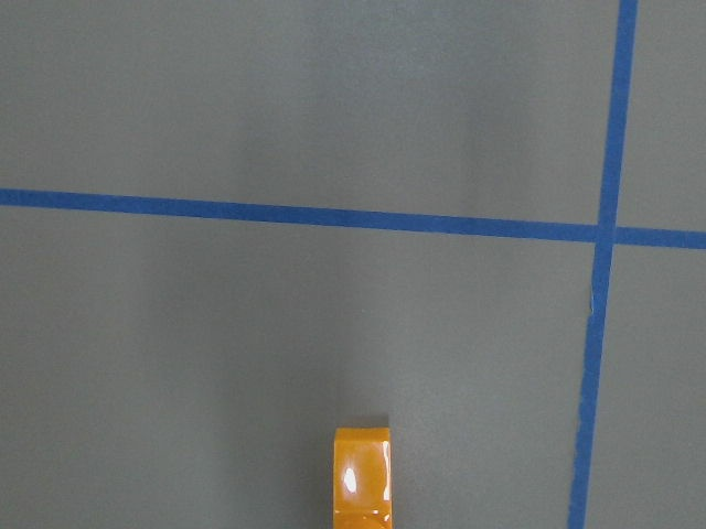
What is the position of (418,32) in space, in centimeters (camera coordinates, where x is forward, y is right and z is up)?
(28.4, 3.6, 12.9)

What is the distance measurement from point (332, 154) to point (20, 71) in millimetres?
188

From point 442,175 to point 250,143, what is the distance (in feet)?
0.365

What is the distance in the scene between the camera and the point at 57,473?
312 millimetres

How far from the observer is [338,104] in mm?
289

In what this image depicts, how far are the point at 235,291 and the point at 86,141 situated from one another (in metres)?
0.123

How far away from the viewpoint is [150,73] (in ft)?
0.957

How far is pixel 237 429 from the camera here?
0.305 meters

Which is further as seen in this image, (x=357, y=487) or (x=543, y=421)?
(x=543, y=421)

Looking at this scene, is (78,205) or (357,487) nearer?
(357,487)

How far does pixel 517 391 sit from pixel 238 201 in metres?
0.196

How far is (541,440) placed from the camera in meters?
0.299

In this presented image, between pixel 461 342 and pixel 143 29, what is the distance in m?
0.256

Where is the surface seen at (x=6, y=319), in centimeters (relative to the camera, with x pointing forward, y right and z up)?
(30.6, -21.0, -3.4)

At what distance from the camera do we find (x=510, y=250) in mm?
291

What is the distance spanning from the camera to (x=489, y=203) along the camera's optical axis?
290 millimetres

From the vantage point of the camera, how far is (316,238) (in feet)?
0.968

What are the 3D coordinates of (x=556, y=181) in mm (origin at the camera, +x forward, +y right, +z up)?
(287, 114, 46)

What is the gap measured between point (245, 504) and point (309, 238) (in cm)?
16.6

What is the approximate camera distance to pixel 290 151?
0.958ft
